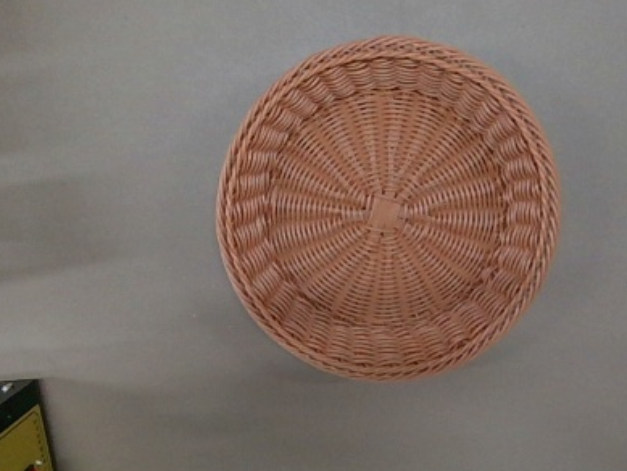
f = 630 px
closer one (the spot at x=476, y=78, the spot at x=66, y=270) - the spot at x=476, y=78
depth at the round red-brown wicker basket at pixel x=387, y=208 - 22.7 inches
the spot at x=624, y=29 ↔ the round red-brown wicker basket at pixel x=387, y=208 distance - 10.2 inches
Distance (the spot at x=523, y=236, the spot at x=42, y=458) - 20.1 inches
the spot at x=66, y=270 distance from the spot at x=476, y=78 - 16.5 inches
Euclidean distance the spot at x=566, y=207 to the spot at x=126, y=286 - 16.8 inches
